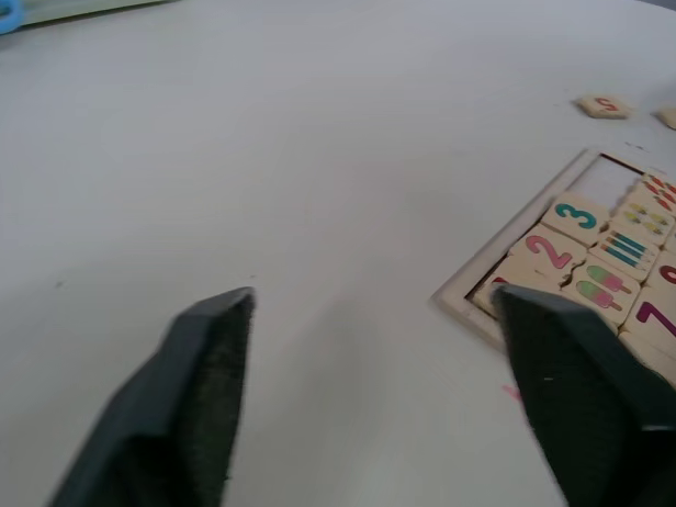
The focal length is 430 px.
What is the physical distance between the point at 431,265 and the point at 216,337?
0.146 metres

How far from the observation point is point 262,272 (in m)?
0.185

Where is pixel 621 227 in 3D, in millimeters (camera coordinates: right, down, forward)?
(153, -14, 235)

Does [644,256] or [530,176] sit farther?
[530,176]

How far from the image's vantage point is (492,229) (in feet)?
0.739

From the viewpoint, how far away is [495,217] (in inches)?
9.14

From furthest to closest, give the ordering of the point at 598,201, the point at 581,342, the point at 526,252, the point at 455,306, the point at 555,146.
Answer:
the point at 555,146
the point at 598,201
the point at 526,252
the point at 455,306
the point at 581,342

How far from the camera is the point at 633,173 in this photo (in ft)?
0.926

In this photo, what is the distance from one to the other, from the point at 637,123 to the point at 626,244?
16.7 cm

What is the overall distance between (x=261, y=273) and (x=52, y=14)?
0.289 metres

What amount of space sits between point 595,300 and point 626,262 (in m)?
0.038

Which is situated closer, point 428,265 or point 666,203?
point 428,265

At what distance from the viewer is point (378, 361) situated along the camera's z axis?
0.532 feet

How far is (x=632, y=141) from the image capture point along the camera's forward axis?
0.315 m

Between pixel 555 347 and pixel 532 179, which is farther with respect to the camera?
pixel 532 179

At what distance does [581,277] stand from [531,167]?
93 millimetres

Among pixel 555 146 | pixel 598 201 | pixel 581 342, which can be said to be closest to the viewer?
pixel 581 342

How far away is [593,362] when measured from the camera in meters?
0.064

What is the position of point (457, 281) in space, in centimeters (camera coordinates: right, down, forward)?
(5.3, 1.2, 19.7)

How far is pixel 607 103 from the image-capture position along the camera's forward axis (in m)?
0.345

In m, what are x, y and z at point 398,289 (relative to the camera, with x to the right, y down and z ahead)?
(0.026, 0.015, 0.190)

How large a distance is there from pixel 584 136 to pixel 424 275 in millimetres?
200

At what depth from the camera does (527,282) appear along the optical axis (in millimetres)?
197
